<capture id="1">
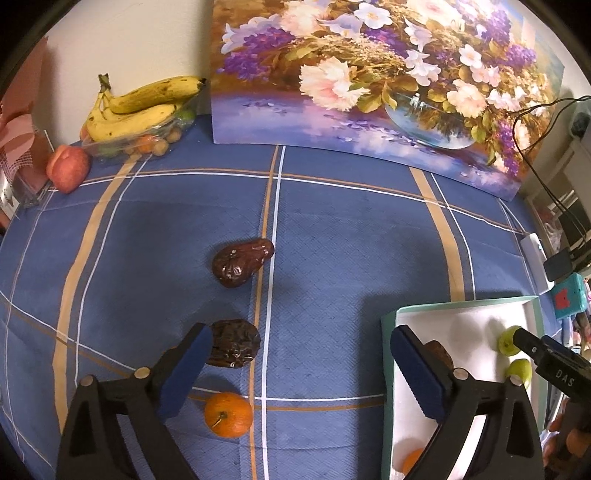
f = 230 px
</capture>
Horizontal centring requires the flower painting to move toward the left.
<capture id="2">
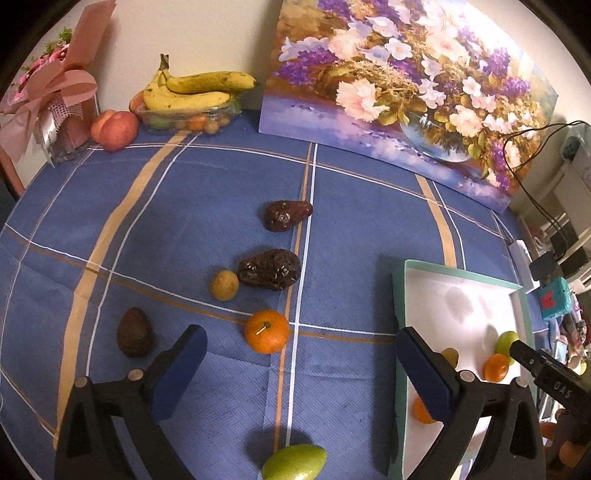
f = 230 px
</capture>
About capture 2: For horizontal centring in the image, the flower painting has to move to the left.
